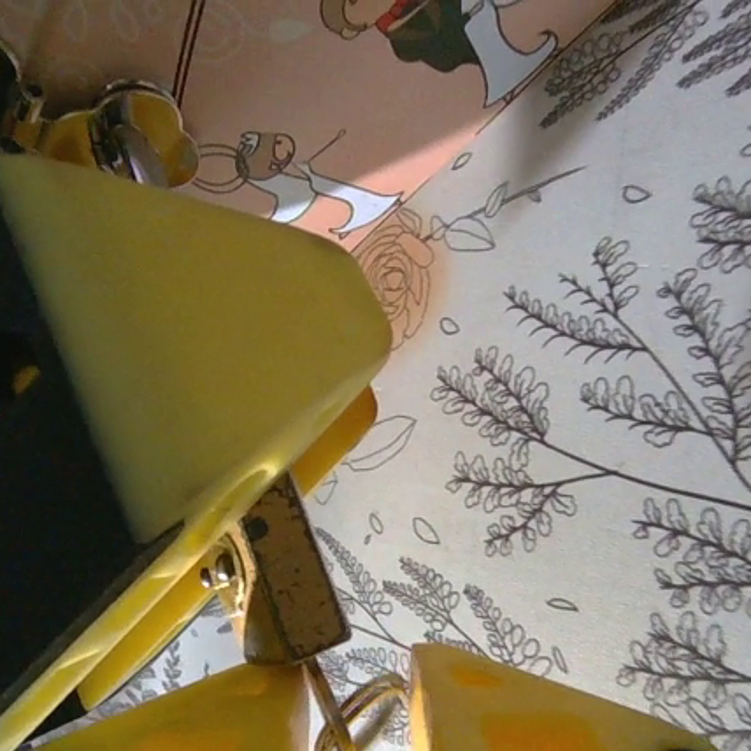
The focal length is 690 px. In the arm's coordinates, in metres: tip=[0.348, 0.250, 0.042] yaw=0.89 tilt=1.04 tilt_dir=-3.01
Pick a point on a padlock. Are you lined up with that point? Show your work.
Padlock: pixel (285, 569)
Where the gripper would land, going straight down: (359, 681)
Error right in the picture ~ 0.012 m (as if seen from straight overhead; perspective puts the point's pixel left of the landing spot)
Error up in the picture ~ 0.015 m
Picture right, in the arm's axes = (cos(yaw), sin(yaw)) = (cos(0.89), sin(0.89)) = (0.629, 0.777)
Picture up, in the arm's axes = (-sin(yaw), cos(yaw)) = (-0.777, 0.629)
Move = error right * picture right + error up * picture up = 0.012 * (0.629, 0.777) + 0.015 * (-0.777, 0.629) = (-0.004, 0.019) m
Target = tip + move = (0.348, 0.250) + (-0.004, 0.019) = (0.344, 0.269) m
Length of the move = sqrt((-0.004)**2 + 0.019**2) = 0.019 m
Lined up (within 0.02 m)? 0.019 < 0.02, so yes
